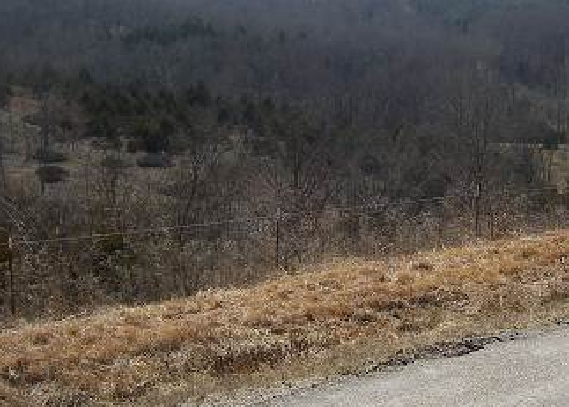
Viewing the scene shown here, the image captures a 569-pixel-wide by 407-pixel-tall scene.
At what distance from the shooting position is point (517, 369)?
6.64m

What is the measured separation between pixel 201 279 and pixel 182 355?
19.6ft

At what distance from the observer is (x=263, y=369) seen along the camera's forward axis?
7033 millimetres

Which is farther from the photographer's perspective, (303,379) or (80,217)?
(80,217)

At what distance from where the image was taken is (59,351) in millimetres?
7808

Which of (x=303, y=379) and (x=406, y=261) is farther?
(x=406, y=261)

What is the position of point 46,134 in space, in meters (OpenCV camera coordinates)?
(-17.19, -5.04, 65.95)

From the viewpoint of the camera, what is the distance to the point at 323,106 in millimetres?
78814

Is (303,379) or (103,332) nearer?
(303,379)

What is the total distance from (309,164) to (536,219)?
21.8 meters

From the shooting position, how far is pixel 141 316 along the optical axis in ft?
31.5

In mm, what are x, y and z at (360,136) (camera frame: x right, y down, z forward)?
(5467, -4828, 62856)

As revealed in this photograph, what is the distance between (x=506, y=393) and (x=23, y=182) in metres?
44.4

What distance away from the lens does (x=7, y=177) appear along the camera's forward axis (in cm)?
5324

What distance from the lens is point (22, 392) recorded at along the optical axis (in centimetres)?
699

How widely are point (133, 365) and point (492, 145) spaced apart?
49509 mm

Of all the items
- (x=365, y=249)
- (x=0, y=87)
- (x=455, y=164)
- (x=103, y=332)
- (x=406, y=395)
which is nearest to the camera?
(x=406, y=395)

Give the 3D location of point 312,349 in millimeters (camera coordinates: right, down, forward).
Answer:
(251, 1272, 7679)

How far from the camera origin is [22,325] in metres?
10.4

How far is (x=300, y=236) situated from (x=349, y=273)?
192 inches

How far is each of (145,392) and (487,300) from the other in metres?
4.12

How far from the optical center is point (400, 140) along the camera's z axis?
202 ft

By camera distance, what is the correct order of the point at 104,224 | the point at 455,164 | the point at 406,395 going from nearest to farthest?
the point at 406,395, the point at 104,224, the point at 455,164
